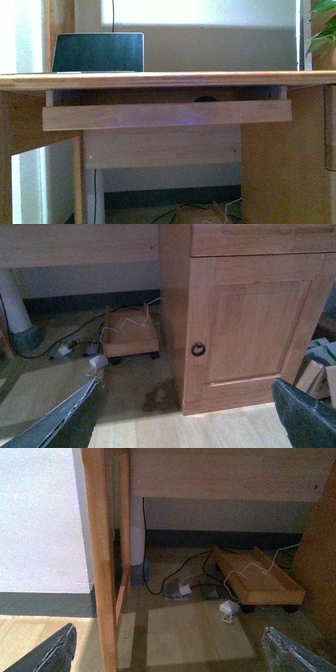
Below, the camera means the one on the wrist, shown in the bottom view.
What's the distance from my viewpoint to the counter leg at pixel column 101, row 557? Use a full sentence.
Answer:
The counter leg at pixel column 101, row 557 has a depth from the camera of 18.1 inches.
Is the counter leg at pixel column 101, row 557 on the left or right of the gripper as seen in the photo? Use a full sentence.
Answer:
In this image, the counter leg at pixel column 101, row 557 sits on the gripper's left.
